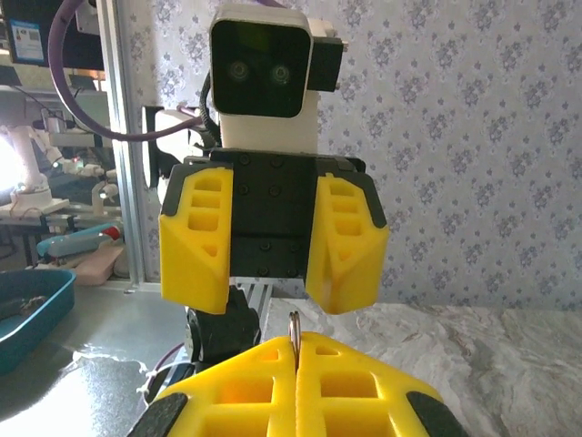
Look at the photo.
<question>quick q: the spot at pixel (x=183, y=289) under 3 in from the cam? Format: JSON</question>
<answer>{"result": false}</answer>
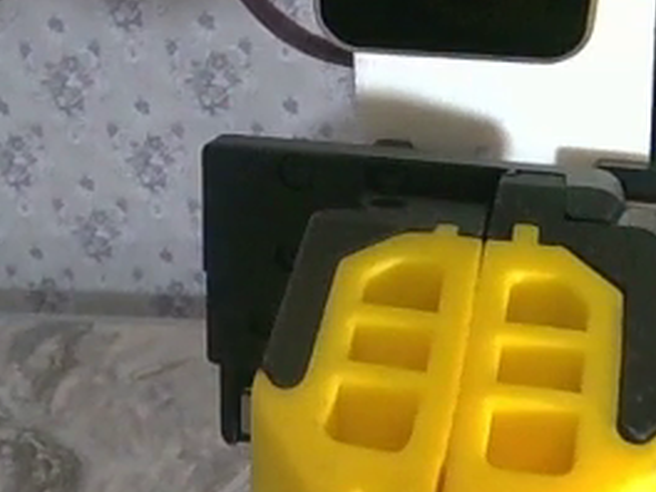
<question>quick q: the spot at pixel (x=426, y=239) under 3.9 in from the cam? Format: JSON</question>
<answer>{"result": false}</answer>
